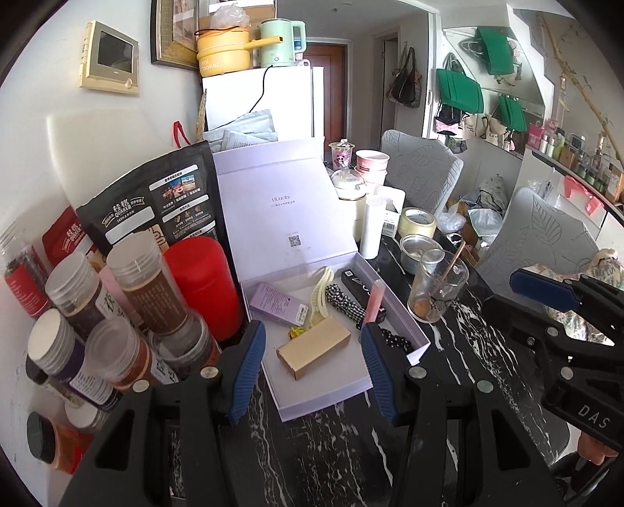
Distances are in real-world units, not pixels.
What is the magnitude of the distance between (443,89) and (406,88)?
49.6cm

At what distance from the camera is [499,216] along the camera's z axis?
146.2 centimetres

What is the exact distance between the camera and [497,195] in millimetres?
1499

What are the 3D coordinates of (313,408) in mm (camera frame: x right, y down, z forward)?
(3, 185, 267)

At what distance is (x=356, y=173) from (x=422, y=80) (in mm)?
1863

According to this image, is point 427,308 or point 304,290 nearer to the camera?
point 427,308

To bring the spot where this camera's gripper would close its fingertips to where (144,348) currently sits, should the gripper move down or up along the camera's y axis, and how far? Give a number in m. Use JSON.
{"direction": "down", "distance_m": 0.039}

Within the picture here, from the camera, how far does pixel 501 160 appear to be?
1505 millimetres

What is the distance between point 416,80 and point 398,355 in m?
2.38

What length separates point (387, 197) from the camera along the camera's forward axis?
542 millimetres

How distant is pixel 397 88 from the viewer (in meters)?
1.68

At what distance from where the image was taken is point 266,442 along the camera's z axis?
0.24m

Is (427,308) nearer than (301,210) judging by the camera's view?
Yes

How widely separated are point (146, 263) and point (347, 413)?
300mm

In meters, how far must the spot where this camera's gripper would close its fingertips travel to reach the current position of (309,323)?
0.26

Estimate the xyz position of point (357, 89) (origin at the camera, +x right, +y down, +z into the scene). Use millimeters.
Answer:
(672, -2542, 2764)

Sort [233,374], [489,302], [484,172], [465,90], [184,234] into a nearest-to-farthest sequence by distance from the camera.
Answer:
[233,374], [489,302], [184,234], [465,90], [484,172]

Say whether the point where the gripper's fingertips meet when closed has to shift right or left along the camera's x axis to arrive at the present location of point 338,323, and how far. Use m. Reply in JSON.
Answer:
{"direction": "right", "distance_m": 0.041}

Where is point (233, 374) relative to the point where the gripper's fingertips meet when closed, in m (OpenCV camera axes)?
(-0.028, 0.005, -0.054)

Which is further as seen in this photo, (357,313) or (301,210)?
(301,210)

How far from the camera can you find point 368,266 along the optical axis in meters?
0.42

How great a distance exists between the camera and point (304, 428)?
0.26m

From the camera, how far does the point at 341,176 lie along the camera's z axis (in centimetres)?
47.1

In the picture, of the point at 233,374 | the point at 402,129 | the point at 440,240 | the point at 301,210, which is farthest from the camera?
the point at 402,129

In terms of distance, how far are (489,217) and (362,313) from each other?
179.3cm

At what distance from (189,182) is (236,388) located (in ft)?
1.16

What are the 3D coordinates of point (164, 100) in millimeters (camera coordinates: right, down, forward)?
(-474, -531, 529)
